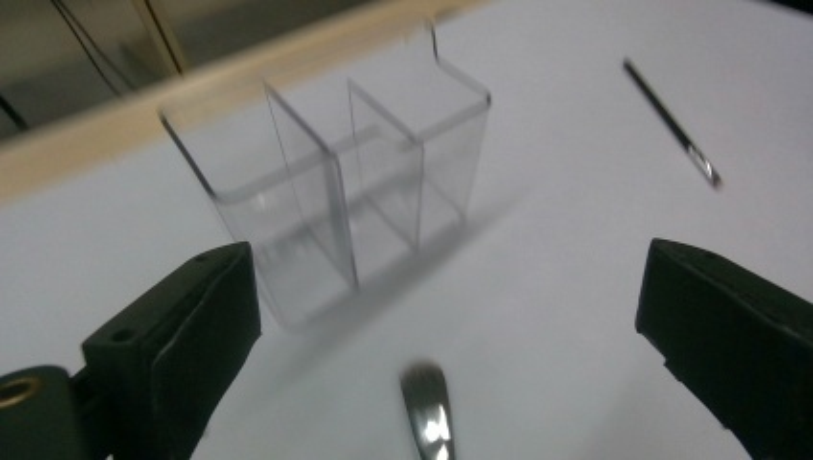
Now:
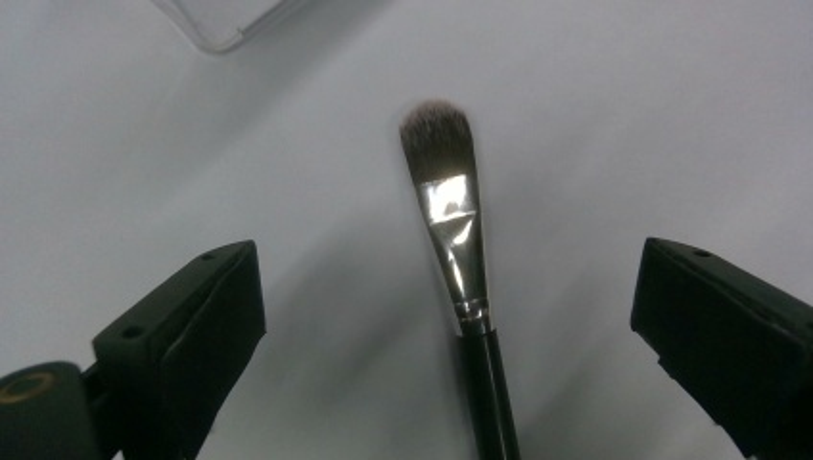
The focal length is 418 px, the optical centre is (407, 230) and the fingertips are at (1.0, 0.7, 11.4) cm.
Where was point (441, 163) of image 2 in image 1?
[427, 397]
